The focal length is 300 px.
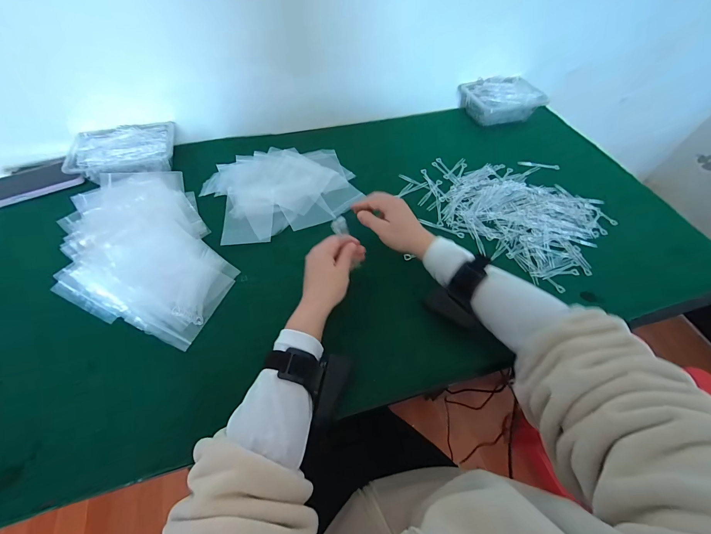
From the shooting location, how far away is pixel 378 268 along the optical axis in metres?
0.523

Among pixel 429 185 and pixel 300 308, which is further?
pixel 429 185

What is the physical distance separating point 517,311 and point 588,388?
126mm

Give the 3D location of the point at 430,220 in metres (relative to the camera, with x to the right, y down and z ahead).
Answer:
(0.138, -0.085, 0.555)

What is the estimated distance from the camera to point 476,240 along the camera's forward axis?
524 millimetres

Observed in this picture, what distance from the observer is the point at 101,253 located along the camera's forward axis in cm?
40.2

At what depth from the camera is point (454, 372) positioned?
46.3 cm

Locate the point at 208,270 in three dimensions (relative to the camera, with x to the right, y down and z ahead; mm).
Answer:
(-221, 5, 456)

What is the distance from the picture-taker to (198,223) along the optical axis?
0.503 metres

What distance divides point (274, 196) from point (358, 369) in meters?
0.340

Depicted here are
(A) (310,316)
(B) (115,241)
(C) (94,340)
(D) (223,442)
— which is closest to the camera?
(D) (223,442)

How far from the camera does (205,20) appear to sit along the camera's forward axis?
2.369ft

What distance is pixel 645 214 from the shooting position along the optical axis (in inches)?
24.85

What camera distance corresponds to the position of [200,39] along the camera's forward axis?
0.732 m

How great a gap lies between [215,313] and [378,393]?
0.280 metres

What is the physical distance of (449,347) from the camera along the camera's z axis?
1.541 feet

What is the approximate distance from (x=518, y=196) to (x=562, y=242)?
0.393 ft

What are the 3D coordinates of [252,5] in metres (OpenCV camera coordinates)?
(-0.253, -0.642, 0.747)

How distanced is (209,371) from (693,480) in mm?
473

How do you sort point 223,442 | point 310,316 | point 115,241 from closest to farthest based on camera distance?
point 223,442 < point 310,316 < point 115,241

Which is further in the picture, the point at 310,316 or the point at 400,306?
the point at 400,306

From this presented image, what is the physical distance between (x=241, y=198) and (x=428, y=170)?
0.369 m
